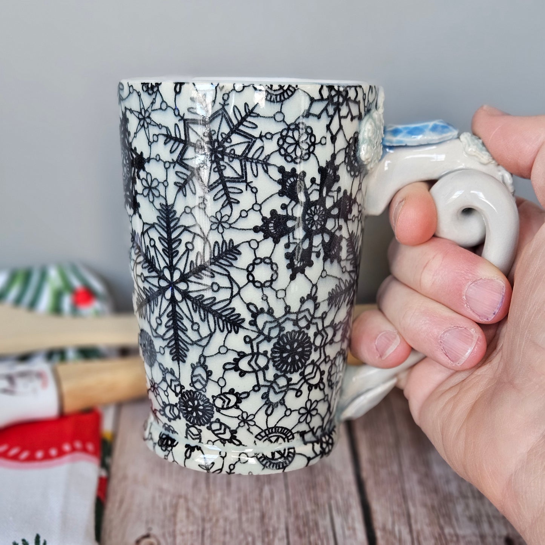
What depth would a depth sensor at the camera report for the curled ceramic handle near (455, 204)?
0.29 m
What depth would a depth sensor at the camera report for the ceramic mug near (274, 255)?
0.27 m
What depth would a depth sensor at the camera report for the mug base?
0.29 m
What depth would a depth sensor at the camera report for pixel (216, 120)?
0.26 m
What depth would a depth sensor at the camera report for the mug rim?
0.27 m
